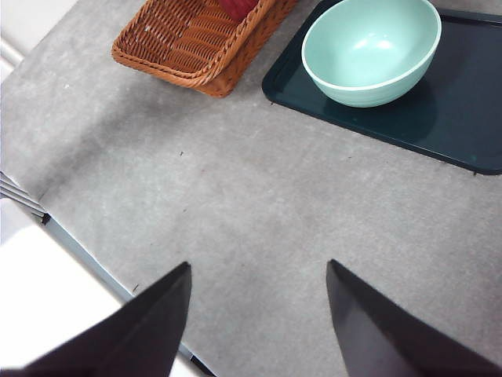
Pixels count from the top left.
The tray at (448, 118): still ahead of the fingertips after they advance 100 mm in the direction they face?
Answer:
Yes
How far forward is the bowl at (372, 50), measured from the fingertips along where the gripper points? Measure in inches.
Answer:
About 11.5 in along the axis.
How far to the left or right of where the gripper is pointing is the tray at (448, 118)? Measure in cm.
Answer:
About 17.0 cm to the right, I think.
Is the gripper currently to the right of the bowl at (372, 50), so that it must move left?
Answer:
No
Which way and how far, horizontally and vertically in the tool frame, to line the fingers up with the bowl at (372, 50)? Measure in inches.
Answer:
Go 4.7 in to the right and 2.8 in up.
